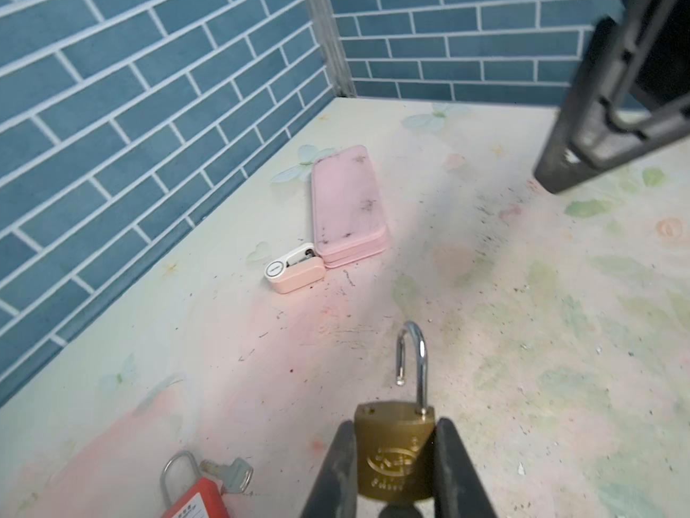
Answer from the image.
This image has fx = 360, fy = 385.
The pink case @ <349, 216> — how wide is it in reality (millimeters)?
It's about 89 mm across.
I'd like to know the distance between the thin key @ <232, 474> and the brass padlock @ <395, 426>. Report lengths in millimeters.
I'd say 291 mm.
